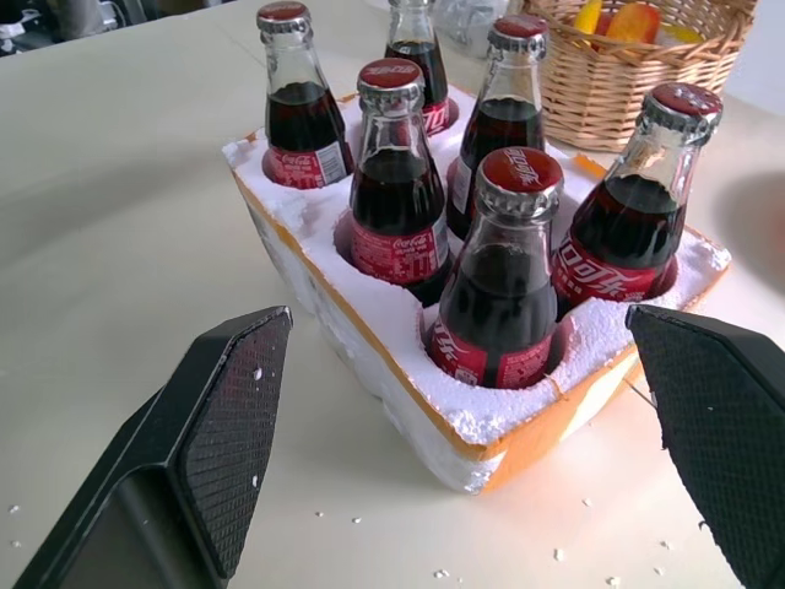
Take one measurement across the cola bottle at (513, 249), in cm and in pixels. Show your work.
Real size ~ 9.1 cm
Edge pixels: (479, 385), (538, 150)
Size in pixels = sqrt((538 - 479)**2 + (385 - 150)**2) = 242 px
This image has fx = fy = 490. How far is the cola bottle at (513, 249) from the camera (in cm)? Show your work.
Depth = focal length * real size / size in pixels = 490 * 9.1 / 242 = 18.4 cm
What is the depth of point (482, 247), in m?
0.17
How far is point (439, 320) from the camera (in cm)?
19.9
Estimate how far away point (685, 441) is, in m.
0.08
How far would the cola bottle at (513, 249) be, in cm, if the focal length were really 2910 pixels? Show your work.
Depth = focal length * real size / size in pixels = 2910 * 9.1 / 242 = 109.4 cm
